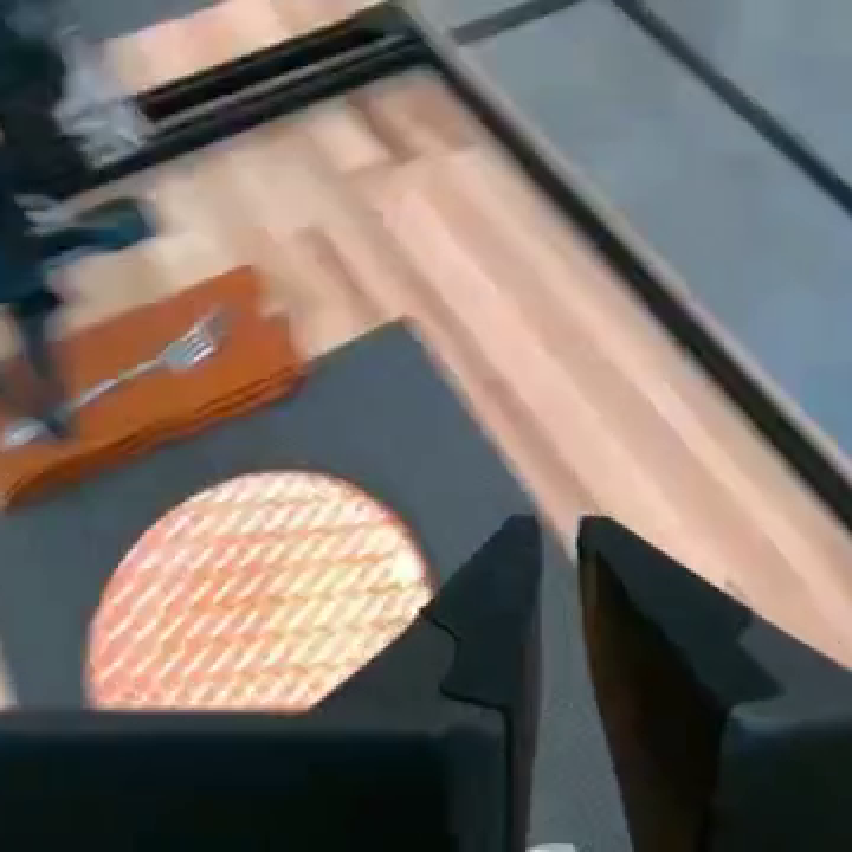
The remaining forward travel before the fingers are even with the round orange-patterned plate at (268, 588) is thirty-four centimetres.
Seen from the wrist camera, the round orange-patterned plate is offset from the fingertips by sixteen centimetres left.
